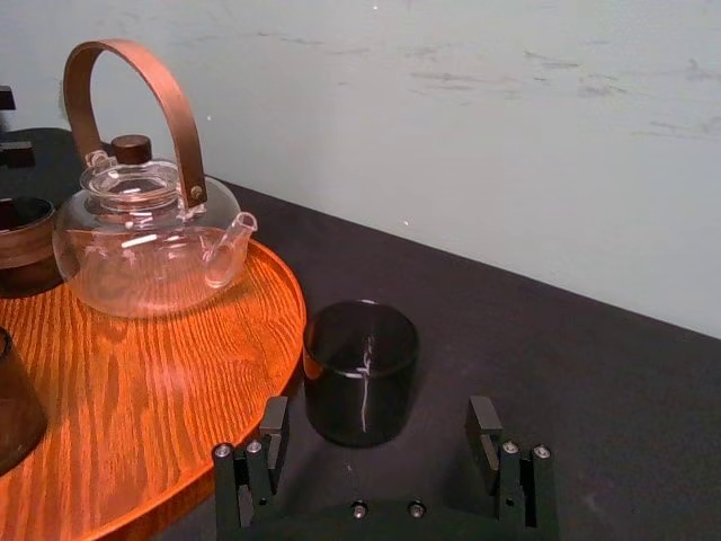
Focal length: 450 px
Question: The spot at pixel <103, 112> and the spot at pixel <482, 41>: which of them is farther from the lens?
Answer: the spot at pixel <103, 112>

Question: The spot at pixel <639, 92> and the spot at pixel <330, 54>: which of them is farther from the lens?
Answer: the spot at pixel <330, 54>

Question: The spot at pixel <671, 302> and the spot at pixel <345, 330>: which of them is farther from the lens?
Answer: the spot at pixel <671, 302>

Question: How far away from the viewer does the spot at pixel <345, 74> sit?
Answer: 439 millimetres

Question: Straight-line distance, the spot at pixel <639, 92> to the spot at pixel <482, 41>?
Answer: 125 millimetres

